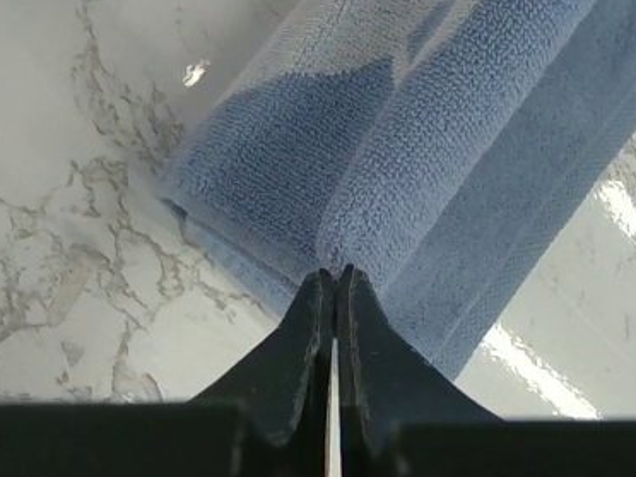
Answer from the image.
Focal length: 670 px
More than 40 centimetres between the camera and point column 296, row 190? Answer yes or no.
No
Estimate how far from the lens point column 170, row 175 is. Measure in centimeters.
21 centimetres
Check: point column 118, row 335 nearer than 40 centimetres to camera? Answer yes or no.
Yes
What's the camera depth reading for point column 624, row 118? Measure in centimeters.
29 centimetres
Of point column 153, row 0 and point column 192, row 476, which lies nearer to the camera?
Point column 192, row 476
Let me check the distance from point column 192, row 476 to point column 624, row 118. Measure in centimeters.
30 centimetres
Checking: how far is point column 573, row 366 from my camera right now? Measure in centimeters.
31 centimetres
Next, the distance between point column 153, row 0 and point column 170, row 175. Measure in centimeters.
6 centimetres
